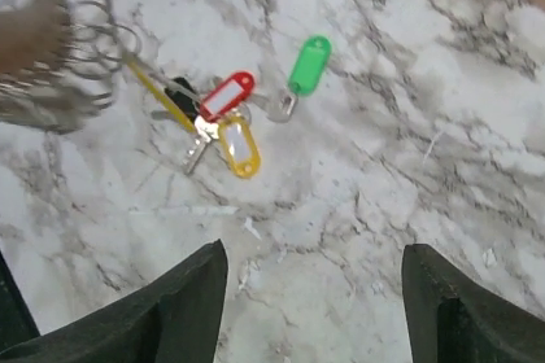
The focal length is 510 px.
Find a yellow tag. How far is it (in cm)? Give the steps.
Pixel: (240, 153)
Opposite edges: (224, 153), (253, 140)
Size in pixels = √((253 − 224)² + (153 − 140)²) = 32 px
Real size ≈ 2.3 cm
Depth = focal length × real size ÷ size in pixels = 510 × 2.3 ÷ 32 = 36.7 cm
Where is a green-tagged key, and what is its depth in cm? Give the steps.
Pixel: (315, 51)
Opposite edges: (298, 94), (321, 36)
Size in pixels = √((321 − 298)² + (94 − 36)²) = 62 px
Real size ≈ 4.7 cm
Depth = focal length × real size ÷ size in pixels = 510 × 4.7 ÷ 62 = 38.7 cm
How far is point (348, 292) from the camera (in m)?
0.317
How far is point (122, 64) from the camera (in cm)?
43.3
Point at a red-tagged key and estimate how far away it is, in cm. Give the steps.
Pixel: (238, 86)
Opposite edges: (204, 117), (251, 74)
Size in pixels = √((251 − 204)² + (117 − 74)²) = 64 px
Real size ≈ 4.8 cm
Depth = focal length × real size ÷ size in pixels = 510 × 4.8 ÷ 64 = 38.2 cm
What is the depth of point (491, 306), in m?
0.095
